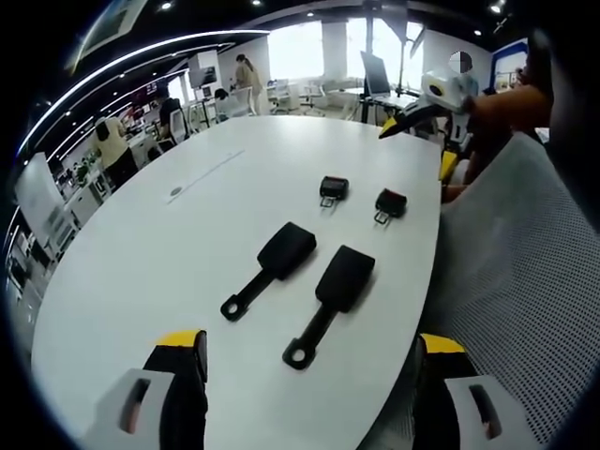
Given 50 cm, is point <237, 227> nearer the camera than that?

Yes.

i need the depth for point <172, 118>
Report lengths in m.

About 1.482 m.

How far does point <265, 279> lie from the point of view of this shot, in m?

About 0.255 m.

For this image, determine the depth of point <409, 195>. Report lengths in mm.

About 373 mm.

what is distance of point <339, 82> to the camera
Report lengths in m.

About 3.003 m.

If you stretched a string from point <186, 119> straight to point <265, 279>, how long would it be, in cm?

About 244.1 cm.

